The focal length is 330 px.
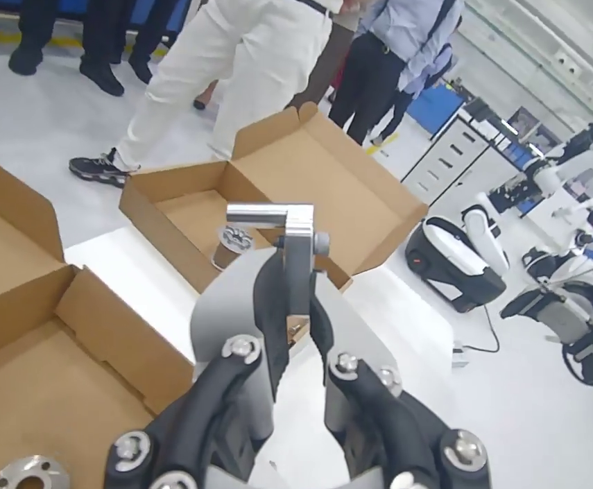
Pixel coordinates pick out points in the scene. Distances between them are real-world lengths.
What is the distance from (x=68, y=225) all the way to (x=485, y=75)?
5.014m

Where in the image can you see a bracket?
(289, 224)

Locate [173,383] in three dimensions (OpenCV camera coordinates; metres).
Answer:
(-0.123, 0.138, 0.314)

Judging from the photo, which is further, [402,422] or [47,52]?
[47,52]

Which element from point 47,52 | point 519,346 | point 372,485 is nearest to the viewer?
point 372,485

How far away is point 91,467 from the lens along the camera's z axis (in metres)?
0.260

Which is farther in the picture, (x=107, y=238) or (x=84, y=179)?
(x=84, y=179)

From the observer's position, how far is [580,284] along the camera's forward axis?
43.0 cm

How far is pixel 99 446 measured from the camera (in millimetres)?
274

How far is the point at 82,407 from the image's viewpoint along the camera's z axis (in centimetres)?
28.9

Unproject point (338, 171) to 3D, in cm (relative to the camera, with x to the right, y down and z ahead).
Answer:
(8.8, -14.9, 70.7)

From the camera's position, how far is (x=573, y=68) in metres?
3.986

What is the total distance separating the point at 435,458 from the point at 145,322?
30.3cm

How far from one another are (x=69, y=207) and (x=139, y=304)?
3.188ft

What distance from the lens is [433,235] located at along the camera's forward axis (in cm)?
223.2

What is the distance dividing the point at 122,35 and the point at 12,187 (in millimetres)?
1909

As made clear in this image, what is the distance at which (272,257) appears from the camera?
122 mm

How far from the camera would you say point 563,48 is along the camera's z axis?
12.990ft
